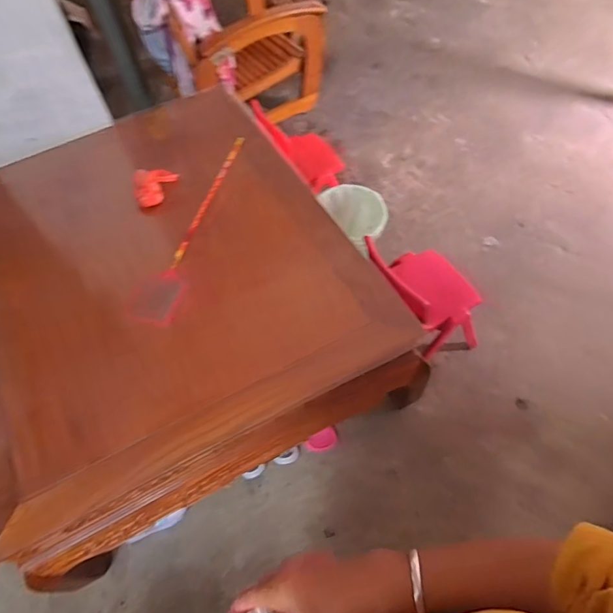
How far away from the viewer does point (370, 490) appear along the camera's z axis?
1279mm

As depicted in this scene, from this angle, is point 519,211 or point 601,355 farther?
point 519,211

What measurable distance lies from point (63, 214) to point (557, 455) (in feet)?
5.85

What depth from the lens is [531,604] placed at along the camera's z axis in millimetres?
336

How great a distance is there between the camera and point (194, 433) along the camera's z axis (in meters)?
0.93

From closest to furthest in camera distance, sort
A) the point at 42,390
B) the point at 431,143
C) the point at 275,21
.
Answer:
the point at 42,390 → the point at 275,21 → the point at 431,143

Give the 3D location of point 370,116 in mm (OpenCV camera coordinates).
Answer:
(341, -1033, 2328)

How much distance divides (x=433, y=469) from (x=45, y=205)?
150.2 centimetres

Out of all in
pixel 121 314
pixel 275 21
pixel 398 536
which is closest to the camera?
pixel 121 314

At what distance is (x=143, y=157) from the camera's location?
154.9 cm

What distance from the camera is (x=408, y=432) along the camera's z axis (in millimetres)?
1379

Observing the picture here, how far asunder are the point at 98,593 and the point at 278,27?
228.1 centimetres

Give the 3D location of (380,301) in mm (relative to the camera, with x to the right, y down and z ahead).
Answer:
(190, -11, 1093)

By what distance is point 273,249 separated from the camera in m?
1.19

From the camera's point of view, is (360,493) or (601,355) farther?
(601,355)

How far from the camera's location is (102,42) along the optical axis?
2.31 meters

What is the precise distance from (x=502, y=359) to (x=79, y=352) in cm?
134.8

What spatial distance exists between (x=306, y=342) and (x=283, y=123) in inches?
66.40

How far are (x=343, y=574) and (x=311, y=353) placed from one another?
0.71m

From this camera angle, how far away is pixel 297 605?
1.194 feet

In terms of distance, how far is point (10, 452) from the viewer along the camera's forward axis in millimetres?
863

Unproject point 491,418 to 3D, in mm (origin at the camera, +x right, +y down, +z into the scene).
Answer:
(614, 378, 1417)
